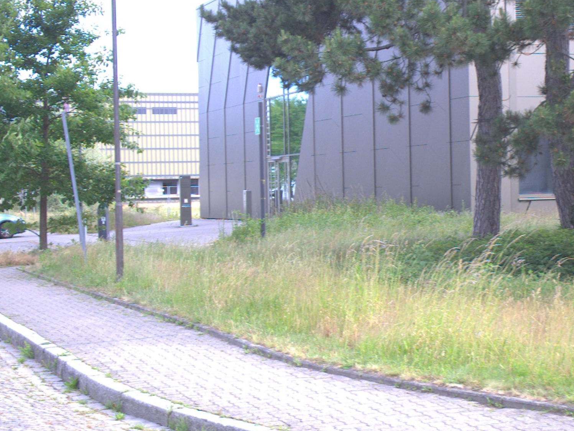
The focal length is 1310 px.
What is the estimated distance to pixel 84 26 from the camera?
30.0 metres

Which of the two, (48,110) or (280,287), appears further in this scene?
(48,110)

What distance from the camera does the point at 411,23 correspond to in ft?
63.1

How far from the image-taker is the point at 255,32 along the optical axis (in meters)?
22.6

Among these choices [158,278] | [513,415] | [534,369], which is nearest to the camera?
[513,415]

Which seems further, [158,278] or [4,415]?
[158,278]

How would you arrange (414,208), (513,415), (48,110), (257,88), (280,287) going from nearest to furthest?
(513,415) → (280,287) → (48,110) → (414,208) → (257,88)

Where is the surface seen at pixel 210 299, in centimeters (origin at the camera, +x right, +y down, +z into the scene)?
(-89, 97, 1535)

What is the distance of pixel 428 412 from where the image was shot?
8.85m

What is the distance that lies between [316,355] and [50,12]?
2013cm

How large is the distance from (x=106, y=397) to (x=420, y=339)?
2587 millimetres

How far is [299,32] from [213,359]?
873 centimetres

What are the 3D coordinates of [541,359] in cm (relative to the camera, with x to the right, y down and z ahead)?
(190, 106, 976)

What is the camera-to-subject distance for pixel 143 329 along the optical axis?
14.1 meters

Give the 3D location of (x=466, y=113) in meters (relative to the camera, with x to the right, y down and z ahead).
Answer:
(5.12, -2.89, 37.44)

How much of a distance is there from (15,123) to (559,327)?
20.6 metres

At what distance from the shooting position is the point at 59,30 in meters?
29.9

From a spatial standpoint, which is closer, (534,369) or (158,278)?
(534,369)

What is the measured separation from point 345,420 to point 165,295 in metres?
8.17

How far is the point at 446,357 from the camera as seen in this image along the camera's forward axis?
1022cm

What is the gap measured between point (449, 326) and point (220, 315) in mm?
3915

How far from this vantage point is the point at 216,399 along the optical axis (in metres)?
9.73

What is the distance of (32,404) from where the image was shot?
33.9 ft
